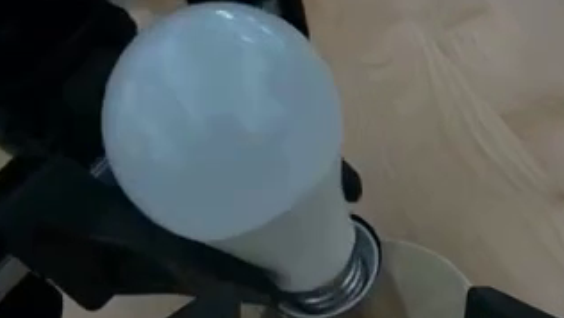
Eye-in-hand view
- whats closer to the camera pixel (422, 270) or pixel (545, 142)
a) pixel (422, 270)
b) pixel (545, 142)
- a
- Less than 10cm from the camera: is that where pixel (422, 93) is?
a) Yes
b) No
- b
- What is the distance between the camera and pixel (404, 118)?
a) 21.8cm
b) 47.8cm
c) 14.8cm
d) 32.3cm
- d
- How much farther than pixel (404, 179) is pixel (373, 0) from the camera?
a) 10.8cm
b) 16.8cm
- a
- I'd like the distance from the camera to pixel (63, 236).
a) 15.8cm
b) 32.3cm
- a
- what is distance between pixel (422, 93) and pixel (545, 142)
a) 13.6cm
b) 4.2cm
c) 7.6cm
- c
